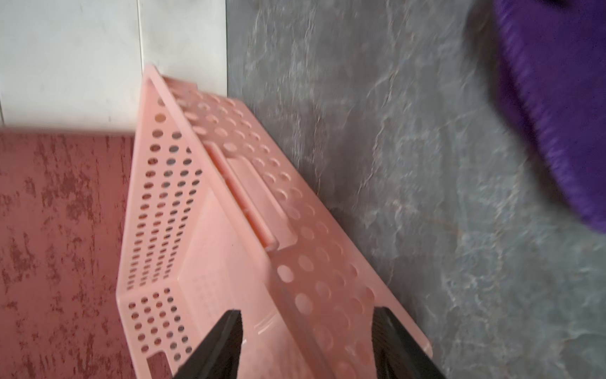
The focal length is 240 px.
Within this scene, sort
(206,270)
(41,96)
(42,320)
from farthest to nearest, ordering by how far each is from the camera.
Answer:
(42,320) > (206,270) > (41,96)

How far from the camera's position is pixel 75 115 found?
0.18 m

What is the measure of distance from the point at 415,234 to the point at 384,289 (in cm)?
3.8

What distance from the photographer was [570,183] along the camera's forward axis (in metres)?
0.09

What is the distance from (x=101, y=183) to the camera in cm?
37.2

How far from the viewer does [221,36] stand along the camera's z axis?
23.6cm

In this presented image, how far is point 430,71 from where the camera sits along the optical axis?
0.402 feet

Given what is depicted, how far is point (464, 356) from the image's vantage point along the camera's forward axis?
12.7 centimetres

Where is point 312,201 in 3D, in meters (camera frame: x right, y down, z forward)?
(0.007, 0.008, 0.174)

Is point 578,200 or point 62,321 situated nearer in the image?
point 578,200

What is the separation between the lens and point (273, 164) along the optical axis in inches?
7.12

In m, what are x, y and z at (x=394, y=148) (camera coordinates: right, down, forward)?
(0.055, -0.023, 0.140)

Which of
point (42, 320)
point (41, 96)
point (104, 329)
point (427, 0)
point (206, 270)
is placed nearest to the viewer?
point (427, 0)

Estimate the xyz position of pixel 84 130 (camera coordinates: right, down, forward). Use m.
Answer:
(-0.172, -0.044, 0.189)

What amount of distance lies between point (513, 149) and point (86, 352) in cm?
61.0

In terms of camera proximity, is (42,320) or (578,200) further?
(42,320)

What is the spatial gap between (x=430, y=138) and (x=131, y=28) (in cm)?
23.1

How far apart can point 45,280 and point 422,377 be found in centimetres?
50.1

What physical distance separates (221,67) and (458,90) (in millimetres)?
216

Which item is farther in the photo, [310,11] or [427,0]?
[310,11]

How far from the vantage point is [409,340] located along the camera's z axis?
74 millimetres

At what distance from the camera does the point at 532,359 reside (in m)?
0.11

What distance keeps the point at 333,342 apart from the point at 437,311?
6.9 centimetres
